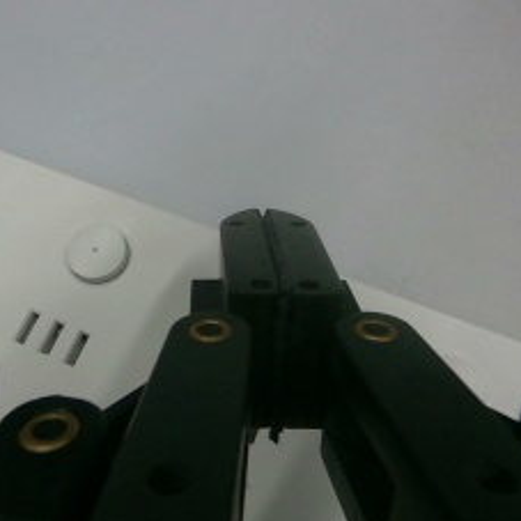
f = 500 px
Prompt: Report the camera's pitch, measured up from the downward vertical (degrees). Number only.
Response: 24

